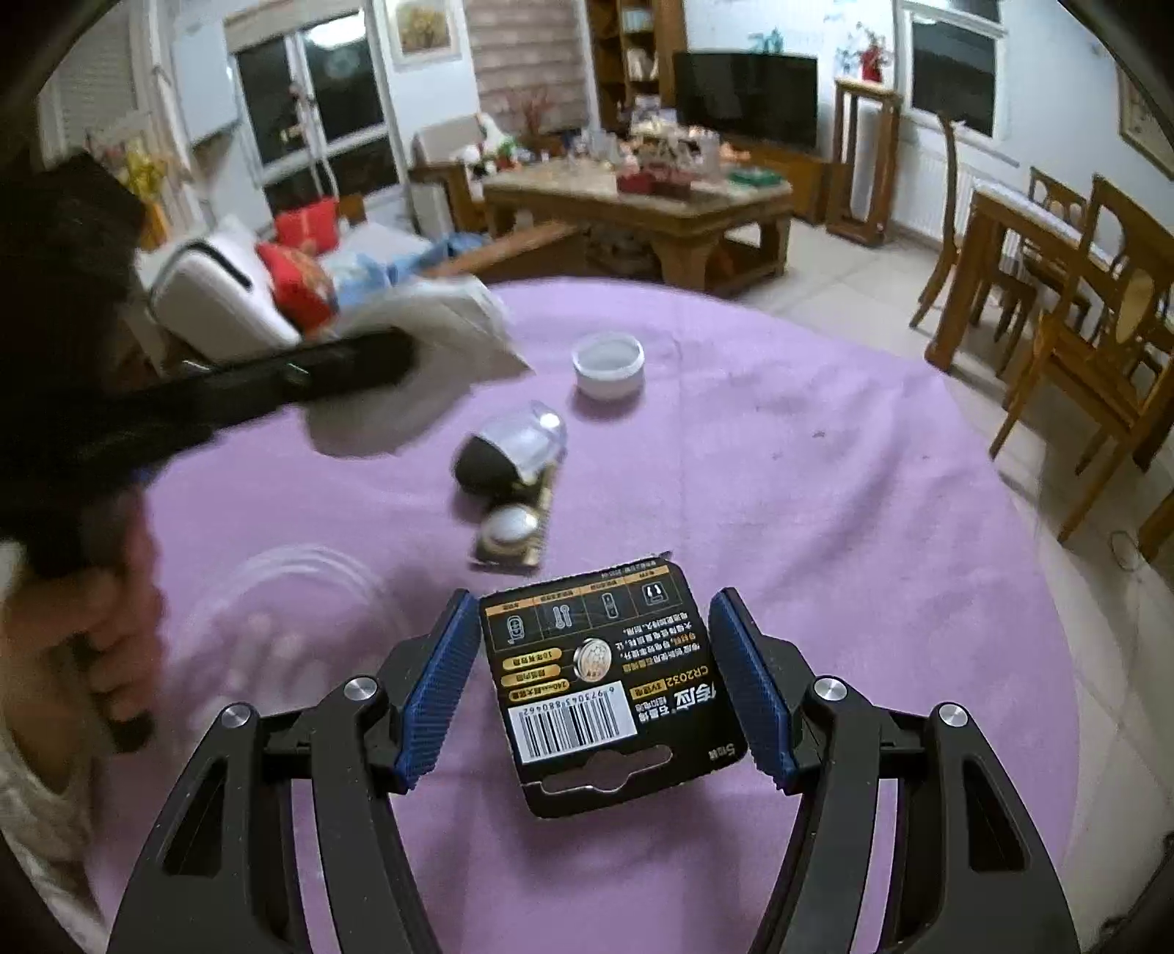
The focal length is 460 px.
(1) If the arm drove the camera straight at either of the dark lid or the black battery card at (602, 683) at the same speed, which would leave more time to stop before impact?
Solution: the dark lid
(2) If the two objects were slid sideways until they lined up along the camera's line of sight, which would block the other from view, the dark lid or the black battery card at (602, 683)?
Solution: the black battery card
